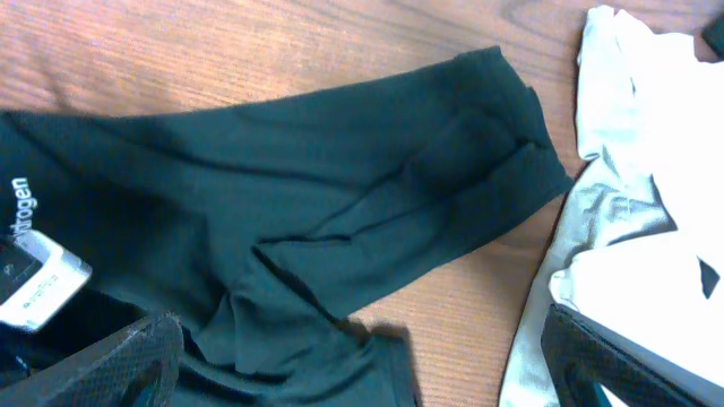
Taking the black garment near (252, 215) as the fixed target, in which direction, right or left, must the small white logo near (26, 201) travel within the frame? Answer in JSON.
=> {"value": "right"}
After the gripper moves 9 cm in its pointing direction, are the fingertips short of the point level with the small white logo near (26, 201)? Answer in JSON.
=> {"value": true}
